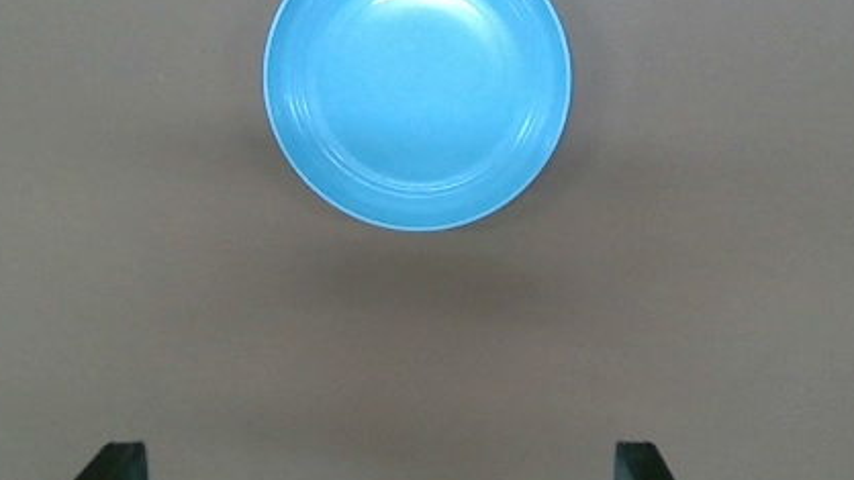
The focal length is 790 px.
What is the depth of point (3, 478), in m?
0.608
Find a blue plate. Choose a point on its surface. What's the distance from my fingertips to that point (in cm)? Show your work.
Where the fingertips would meet: pixel (383, 459), depth: about 16.4 cm
Blue plate: pixel (415, 60), depth: about 52.3 cm
Forward = object depth - fingertip depth = 52.3 - 16.4 = 35.9 cm
Right of the fingertips: about -0.1 cm
Down from the fingertips: about -12.8 cm
Total distance = sqrt(forward^2 + right^2 + down^2) = sqrt(35.9^2 + (-0.1)^2 + (-12.8)^2) = 38.1 cm
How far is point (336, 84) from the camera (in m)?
0.527
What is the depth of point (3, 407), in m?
0.595
